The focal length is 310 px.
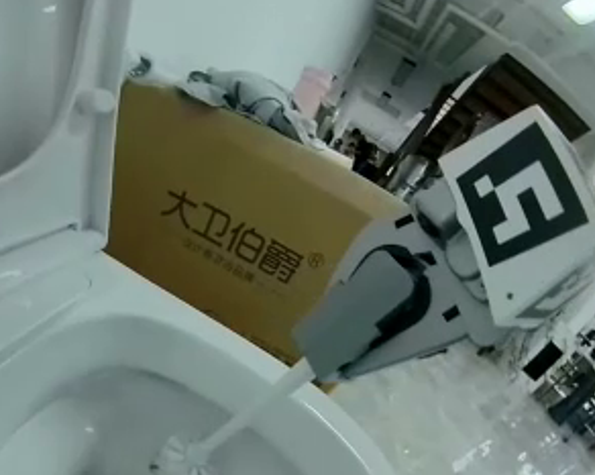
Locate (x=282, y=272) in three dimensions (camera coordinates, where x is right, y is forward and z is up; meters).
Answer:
(-0.033, 0.699, -0.076)

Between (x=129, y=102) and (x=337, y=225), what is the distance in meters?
0.532

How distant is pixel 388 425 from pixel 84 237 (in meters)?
1.305

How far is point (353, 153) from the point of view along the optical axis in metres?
5.083

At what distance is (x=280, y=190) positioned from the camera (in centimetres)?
66.5

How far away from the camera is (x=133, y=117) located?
0.660 meters

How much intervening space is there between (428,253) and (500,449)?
2.199 metres

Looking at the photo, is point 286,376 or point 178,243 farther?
point 178,243

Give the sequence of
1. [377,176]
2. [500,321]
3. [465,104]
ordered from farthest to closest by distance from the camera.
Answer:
1. [377,176]
2. [465,104]
3. [500,321]

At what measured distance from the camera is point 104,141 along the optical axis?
0.314 meters

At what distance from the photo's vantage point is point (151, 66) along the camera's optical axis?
2.036 ft

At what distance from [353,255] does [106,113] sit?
0.287 meters

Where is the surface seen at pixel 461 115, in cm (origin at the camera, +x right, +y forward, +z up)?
(210.4, 405.6, 164.2)

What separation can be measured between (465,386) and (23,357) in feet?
8.199

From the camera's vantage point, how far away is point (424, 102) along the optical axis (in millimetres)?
4790

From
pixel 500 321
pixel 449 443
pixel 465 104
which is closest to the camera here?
pixel 500 321

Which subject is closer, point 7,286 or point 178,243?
point 7,286

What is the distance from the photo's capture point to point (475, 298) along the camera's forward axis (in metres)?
0.176

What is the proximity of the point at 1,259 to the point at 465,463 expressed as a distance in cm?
187.7

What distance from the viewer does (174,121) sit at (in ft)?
2.149

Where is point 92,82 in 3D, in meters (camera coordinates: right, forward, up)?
(-0.194, 0.280, 0.175)

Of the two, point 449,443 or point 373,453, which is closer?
point 373,453

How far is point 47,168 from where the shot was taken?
0.822 feet
